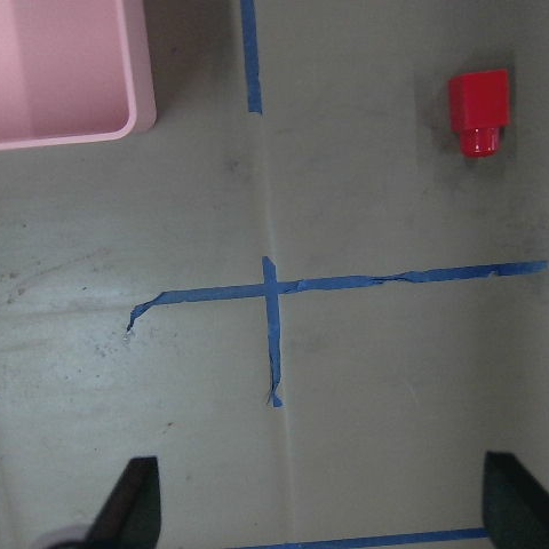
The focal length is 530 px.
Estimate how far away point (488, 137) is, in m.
0.373
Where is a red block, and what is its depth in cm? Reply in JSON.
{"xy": [478, 94], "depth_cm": 36.3}
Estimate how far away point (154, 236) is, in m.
0.414
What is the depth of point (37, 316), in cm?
42.7
